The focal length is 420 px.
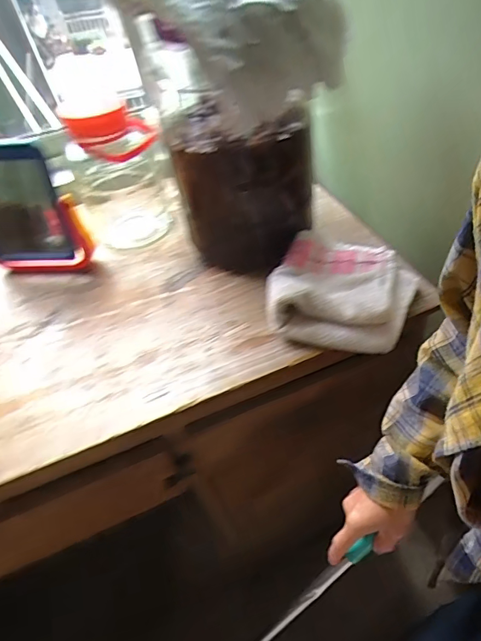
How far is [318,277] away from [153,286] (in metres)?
0.269

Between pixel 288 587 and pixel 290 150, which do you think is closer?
pixel 290 150

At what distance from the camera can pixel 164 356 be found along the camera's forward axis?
22.38 inches

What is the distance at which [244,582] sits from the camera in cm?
124.4

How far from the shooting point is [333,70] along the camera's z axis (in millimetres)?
522

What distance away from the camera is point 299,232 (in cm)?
64.8

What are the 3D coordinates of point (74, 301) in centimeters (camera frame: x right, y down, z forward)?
(-25.9, -2.7, 68.8)

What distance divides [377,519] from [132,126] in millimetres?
681

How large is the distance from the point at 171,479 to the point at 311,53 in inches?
21.83

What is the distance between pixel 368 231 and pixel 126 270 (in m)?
0.423

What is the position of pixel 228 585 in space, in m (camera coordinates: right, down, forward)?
(-0.034, 0.808, 1.236)

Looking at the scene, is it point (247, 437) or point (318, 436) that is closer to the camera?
point (247, 437)

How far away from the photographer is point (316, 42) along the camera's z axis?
0.478 metres

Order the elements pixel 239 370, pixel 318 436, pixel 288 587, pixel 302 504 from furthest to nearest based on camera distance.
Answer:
pixel 288 587 > pixel 302 504 > pixel 318 436 > pixel 239 370

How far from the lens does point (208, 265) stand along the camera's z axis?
68.7 cm

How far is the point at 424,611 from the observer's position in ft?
3.203

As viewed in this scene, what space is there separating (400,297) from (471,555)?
0.314m

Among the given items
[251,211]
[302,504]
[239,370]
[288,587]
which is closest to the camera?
[239,370]

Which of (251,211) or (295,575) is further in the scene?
(295,575)

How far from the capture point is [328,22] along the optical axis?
492mm

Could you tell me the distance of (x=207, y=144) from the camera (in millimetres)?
547

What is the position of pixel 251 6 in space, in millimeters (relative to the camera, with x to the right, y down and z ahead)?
(14, -316, 438)

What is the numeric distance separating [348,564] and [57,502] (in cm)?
36.4
